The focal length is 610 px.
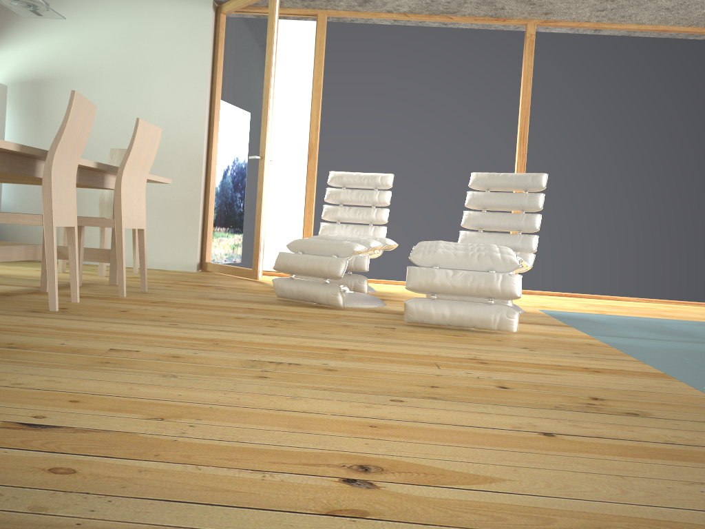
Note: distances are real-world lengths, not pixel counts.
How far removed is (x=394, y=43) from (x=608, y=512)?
16.5 ft

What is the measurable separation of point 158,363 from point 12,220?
134 centimetres

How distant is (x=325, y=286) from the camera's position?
3.56m

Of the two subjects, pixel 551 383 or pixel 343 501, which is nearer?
pixel 343 501

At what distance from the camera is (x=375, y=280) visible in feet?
18.3

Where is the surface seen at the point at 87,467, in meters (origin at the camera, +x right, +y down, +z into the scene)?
(-0.48, 0.40, 1.10)

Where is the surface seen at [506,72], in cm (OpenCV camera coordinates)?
(138, -156, 548)

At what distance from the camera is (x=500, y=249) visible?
3.29 meters

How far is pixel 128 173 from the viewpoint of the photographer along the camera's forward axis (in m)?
3.51

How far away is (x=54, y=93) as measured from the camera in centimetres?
557

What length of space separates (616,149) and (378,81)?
2214 mm

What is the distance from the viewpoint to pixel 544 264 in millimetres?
5497

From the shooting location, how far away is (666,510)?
1.08 meters

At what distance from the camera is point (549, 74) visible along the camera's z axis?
17.9 ft

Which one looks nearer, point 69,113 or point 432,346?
point 432,346

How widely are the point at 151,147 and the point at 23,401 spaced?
8.12 feet

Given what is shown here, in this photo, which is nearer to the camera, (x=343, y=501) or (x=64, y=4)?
(x=343, y=501)

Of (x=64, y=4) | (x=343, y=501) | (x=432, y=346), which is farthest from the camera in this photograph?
(x=64, y=4)

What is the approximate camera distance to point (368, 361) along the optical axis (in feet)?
7.12

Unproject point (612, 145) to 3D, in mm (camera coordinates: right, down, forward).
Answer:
(2318, -896, 5443)

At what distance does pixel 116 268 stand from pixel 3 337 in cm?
189

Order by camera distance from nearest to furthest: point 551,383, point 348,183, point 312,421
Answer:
1. point 312,421
2. point 551,383
3. point 348,183

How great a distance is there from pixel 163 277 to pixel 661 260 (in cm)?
430
